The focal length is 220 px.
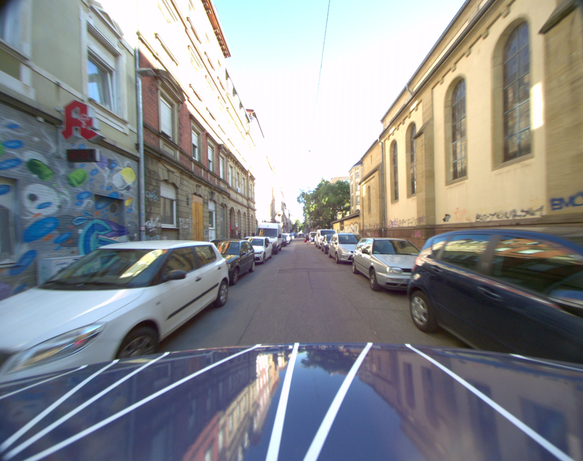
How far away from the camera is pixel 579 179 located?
15.2 ft

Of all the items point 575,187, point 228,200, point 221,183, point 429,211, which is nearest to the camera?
point 575,187

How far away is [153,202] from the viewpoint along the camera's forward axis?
28.0 ft

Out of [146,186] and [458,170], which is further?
[458,170]

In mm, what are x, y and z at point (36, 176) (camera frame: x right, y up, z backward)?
(-5587, 1177, -4922)

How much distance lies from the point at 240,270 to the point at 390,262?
484cm

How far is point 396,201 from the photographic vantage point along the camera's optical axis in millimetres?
15199

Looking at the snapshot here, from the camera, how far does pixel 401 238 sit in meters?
13.9

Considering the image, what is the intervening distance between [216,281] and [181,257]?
1037mm

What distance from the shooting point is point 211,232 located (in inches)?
577

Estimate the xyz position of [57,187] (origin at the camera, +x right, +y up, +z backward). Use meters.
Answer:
(-5.59, 1.01, -5.36)

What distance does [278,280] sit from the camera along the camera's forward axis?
785 cm

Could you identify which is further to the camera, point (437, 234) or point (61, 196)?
point (437, 234)

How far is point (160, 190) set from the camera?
9.20m

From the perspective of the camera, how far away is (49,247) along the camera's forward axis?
510cm

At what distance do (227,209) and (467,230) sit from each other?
49.7 ft

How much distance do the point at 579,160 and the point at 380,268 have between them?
488 cm

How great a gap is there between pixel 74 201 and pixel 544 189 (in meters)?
12.4

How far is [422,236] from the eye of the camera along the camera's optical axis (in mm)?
10560

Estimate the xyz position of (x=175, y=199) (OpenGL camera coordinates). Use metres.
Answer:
(-5.34, 1.44, -10.19)

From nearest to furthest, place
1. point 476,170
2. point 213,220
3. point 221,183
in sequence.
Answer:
point 476,170, point 213,220, point 221,183

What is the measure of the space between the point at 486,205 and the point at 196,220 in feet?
43.0

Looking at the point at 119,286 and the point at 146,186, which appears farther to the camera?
the point at 146,186
